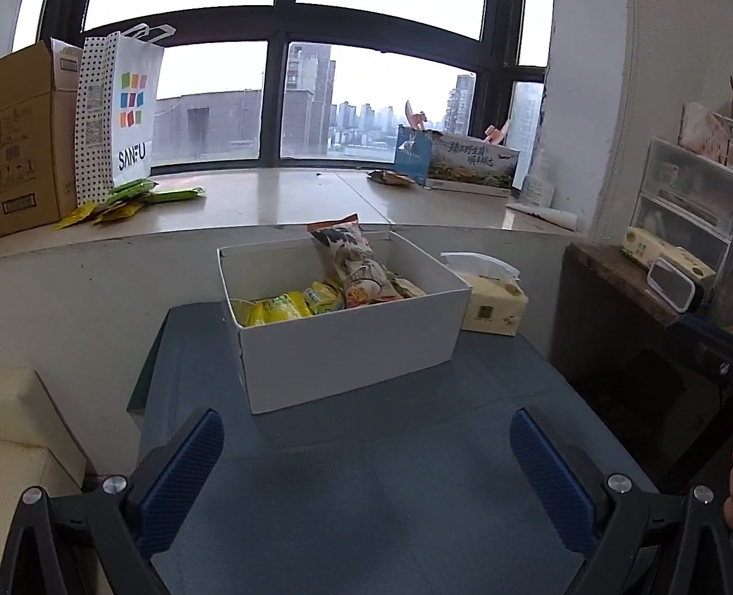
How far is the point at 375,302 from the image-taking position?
45.2 cm

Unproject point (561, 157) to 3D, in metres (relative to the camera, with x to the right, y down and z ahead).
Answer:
(0.532, -0.390, 0.791)

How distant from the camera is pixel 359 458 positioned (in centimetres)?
32.9

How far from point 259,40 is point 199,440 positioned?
1.08 meters

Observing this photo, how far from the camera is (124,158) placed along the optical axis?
630 millimetres

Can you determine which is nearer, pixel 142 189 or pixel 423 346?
pixel 423 346

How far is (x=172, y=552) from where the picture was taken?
0.20 meters

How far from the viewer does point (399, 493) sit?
0.30m

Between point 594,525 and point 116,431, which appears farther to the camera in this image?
point 116,431

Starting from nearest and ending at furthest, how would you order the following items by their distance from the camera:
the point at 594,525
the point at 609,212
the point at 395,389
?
the point at 594,525
the point at 395,389
the point at 609,212

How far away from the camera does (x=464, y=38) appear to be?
0.89 metres

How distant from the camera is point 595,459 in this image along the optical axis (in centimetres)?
33.2

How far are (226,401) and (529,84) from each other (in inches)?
47.46

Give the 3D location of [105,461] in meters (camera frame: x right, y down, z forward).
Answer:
(-0.700, 0.431, 0.657)

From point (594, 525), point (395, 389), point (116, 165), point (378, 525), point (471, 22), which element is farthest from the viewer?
point (471, 22)

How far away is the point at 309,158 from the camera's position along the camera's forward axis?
1026 mm

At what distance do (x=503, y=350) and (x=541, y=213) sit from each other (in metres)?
0.48

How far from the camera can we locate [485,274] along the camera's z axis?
0.54 m

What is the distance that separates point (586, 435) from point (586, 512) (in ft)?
1.35

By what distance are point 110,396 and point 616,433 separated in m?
1.51

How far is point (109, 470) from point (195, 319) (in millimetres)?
654

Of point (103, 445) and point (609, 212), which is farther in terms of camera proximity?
point (609, 212)

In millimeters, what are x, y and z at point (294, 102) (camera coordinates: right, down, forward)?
(-217, -591, 923)
